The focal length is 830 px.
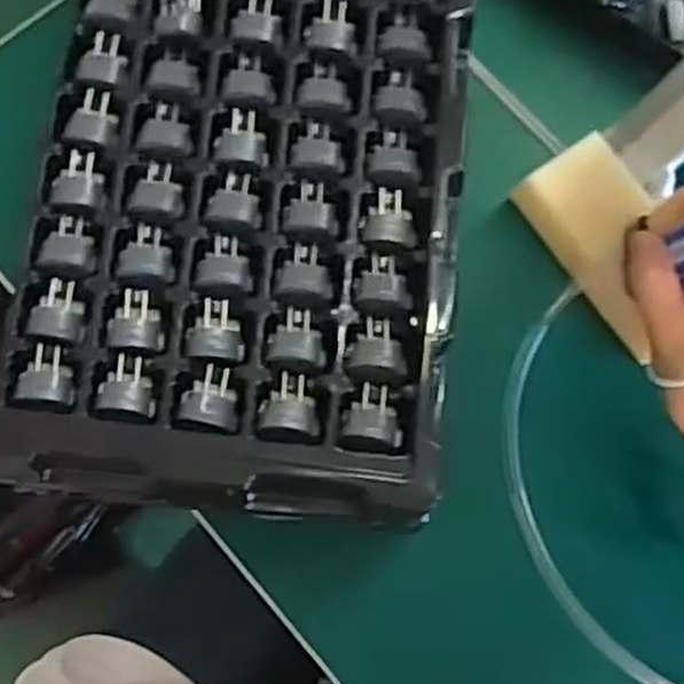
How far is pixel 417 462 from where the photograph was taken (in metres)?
0.37

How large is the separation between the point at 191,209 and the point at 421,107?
0.413 feet

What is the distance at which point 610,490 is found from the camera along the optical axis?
483 mm

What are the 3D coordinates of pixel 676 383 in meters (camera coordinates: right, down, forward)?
(0.155, 0.021, 0.431)

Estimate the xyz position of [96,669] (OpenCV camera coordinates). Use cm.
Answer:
(-15.6, 20.9, 50.1)

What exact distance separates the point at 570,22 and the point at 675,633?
1.190ft

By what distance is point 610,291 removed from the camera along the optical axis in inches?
19.28

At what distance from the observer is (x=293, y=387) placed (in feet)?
1.25

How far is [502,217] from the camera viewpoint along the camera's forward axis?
19.88 inches

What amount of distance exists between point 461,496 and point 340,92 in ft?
0.72

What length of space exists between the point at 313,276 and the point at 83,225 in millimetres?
112

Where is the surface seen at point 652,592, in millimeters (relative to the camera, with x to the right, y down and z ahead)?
(157, 132, 461)

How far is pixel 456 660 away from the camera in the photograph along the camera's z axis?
0.45m

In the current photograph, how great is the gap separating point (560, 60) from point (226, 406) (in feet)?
1.10

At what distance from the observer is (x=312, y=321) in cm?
39.1

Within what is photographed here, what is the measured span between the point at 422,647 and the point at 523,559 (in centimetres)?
7.1

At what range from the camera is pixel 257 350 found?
37.5 centimetres

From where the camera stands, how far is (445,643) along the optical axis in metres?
0.45
